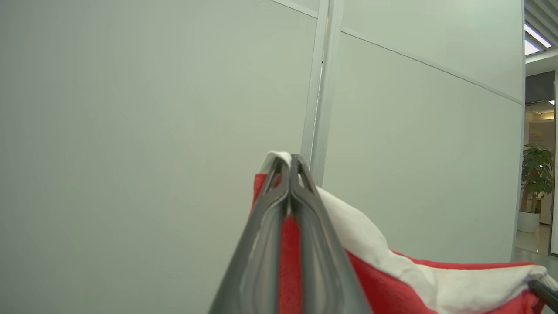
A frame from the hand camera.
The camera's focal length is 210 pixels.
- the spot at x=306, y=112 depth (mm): 560
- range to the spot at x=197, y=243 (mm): 475
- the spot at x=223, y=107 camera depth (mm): 497
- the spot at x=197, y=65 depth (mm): 480
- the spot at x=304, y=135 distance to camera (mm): 559
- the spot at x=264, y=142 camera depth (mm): 524
